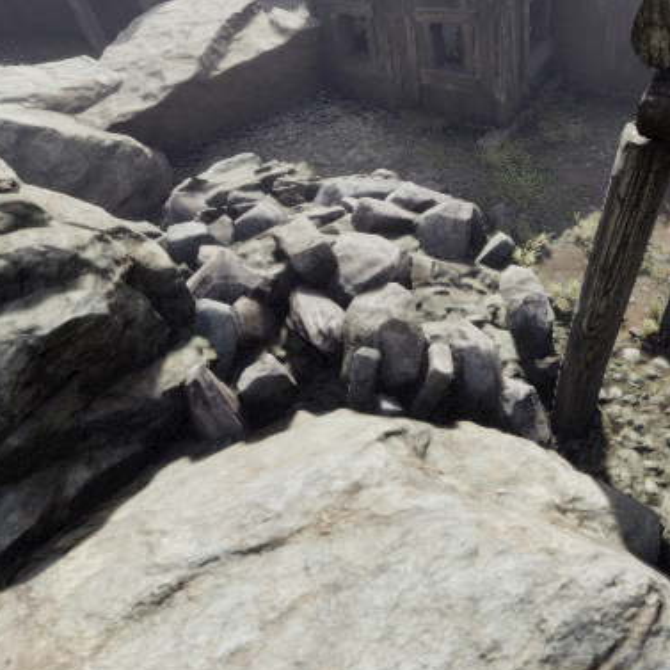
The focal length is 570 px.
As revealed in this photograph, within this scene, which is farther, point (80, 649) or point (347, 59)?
point (347, 59)

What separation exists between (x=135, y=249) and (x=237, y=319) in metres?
1.28

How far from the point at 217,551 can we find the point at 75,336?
7.57 ft

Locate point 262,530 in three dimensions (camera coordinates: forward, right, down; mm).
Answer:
(4542, -519, 1484)

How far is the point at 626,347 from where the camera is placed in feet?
22.0

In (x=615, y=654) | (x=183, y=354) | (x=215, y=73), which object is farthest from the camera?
(x=215, y=73)

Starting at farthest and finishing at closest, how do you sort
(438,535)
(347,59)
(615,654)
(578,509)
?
(347,59)
(578,509)
(438,535)
(615,654)

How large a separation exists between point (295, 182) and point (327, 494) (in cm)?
619

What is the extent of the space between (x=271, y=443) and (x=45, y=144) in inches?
248

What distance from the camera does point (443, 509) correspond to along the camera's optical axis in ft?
14.0

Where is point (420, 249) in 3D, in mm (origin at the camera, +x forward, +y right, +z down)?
(7583, 1189, -1166)

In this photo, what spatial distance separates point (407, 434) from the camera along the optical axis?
215 inches

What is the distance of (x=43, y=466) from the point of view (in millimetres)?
5678

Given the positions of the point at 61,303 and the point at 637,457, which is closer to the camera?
the point at 61,303

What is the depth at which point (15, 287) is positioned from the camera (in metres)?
5.42

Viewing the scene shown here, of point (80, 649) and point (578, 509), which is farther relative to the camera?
point (578, 509)

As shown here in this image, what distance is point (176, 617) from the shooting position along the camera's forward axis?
422cm

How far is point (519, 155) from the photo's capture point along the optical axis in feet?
33.2

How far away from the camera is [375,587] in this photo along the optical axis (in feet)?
12.9

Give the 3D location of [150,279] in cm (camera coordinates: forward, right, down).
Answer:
(649, -194, -61)

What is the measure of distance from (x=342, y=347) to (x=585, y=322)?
267cm

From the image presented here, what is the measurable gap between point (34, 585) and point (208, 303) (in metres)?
3.22

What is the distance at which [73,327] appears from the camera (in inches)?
210
